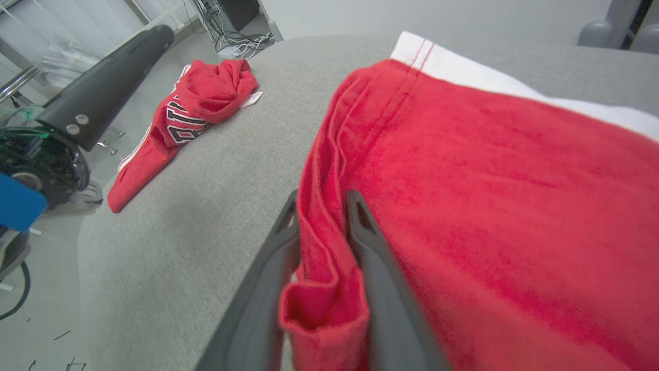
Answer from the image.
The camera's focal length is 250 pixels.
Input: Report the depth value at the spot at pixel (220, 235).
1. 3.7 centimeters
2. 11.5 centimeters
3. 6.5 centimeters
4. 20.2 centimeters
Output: 4. 20.2 centimeters
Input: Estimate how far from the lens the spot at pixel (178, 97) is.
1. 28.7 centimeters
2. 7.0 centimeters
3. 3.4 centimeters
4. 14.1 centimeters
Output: 1. 28.7 centimeters
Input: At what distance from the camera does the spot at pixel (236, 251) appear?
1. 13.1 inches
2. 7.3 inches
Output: 2. 7.3 inches
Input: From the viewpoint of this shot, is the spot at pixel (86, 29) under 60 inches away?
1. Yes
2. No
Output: 2. No
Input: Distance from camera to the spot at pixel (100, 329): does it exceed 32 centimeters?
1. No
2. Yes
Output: 1. No
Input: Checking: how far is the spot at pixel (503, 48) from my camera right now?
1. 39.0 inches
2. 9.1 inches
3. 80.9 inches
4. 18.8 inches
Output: 2. 9.1 inches
